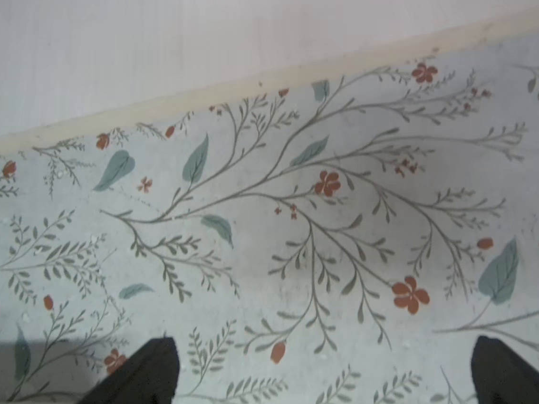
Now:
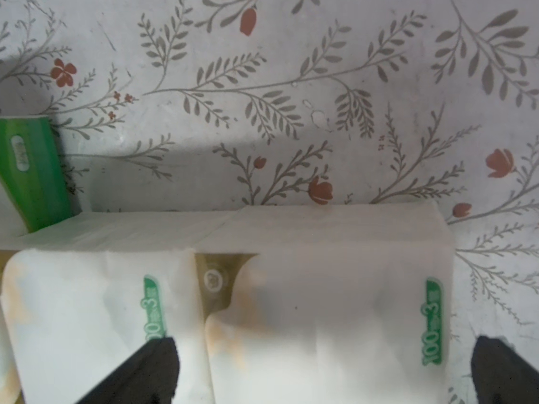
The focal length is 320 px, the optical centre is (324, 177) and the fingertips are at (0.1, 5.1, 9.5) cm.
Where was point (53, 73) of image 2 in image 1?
[107, 360]
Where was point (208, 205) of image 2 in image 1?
out of view
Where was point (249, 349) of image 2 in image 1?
out of view
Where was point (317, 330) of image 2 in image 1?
out of view
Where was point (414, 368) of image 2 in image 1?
out of view
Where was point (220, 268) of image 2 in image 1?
out of view
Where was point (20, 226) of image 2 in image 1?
out of view
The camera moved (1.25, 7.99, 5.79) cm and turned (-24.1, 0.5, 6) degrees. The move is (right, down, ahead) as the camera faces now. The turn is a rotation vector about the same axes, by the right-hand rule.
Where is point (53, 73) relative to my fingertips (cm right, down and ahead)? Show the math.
In image 1: (107, 360)
Lens distortion: small, but non-square pixels can throw off triangulation
Estimated depth ≈ 16.7 cm
Right of the camera ≈ -14.2 cm
Down from the camera ≈ -5.1 cm
Offset = (right, down, depth) - fingertips = (-14.2, -5.1, 16.7) - (0.1, 5.1, 9.5) = (-14.3, -10.2, 7.2) cm
Between the fingers? no
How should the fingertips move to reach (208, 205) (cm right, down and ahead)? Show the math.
In image 1: out of view, so can't triangulate
Estimated depth ≈ 16.7 cm
Right of the camera ≈ -6.0 cm
Down from the camera ≈ 1.3 cm
Offset = (right, down, depth) - fingertips = (-6.0, 1.3, 16.7) - (0.1, 5.1, 9.5) = (-6.1, -3.8, 7.2) cm
Between the fingers? no
